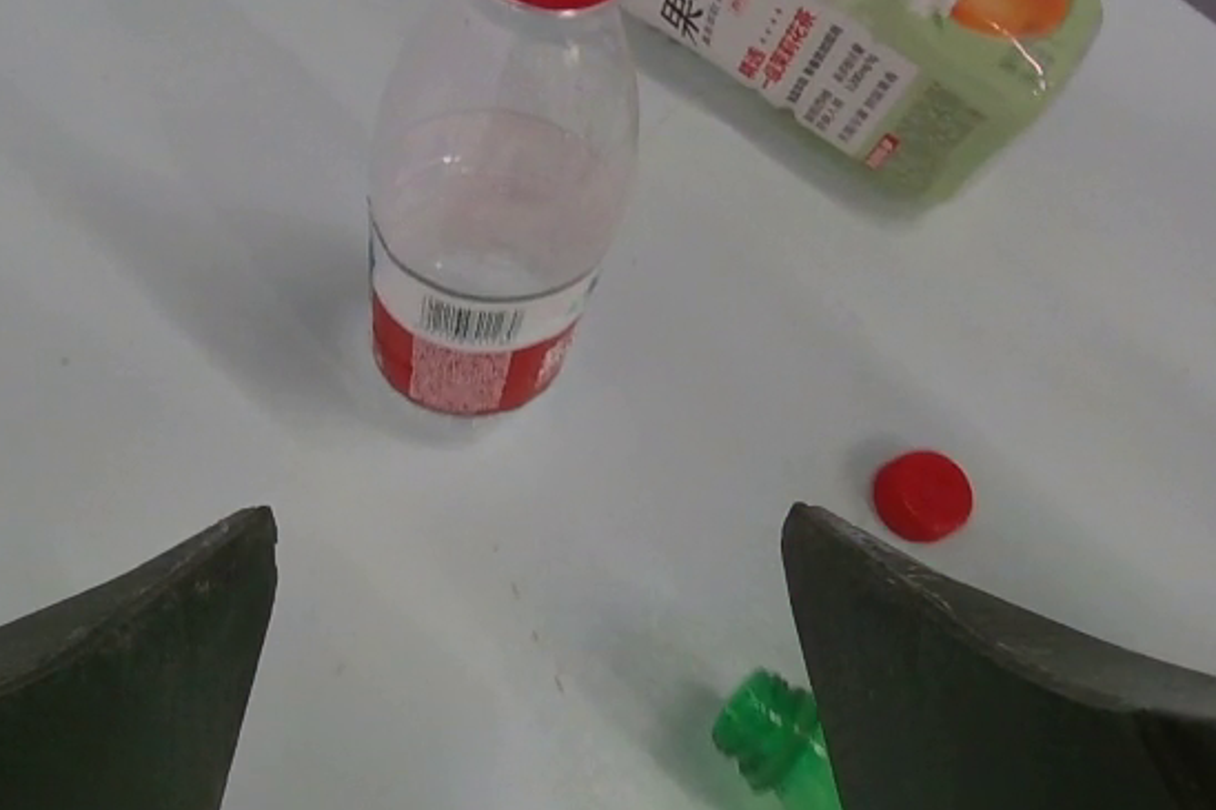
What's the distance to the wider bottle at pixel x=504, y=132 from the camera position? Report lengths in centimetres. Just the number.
17
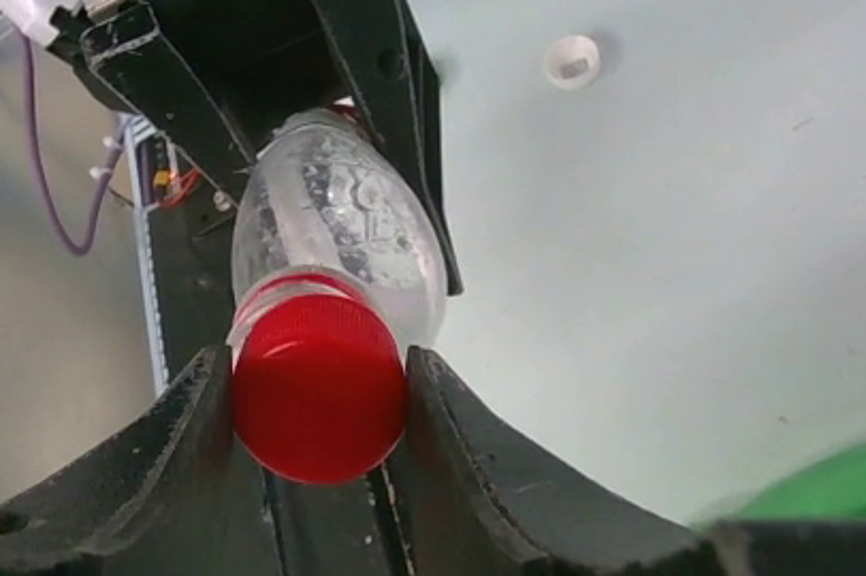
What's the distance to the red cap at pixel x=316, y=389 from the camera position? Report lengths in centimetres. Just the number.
14
